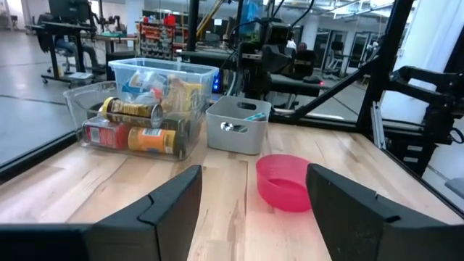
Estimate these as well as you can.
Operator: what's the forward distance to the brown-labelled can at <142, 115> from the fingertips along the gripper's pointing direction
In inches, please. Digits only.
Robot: 13.5
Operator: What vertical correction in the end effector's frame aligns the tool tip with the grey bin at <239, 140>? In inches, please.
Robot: 5.4 down
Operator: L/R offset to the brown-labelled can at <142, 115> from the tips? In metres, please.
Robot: 0.189 left
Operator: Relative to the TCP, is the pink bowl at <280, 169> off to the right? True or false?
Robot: True
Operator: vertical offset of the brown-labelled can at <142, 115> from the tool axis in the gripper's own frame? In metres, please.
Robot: 0.068 down
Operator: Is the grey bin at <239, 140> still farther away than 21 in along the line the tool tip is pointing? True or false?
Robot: False
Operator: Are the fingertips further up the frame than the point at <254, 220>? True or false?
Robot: True
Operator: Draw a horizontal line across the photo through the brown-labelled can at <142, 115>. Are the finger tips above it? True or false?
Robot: False
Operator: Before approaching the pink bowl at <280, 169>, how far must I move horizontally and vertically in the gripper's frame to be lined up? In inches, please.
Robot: 3.0 right / 6.3 down
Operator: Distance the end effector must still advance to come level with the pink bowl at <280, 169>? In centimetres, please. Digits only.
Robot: 29.5
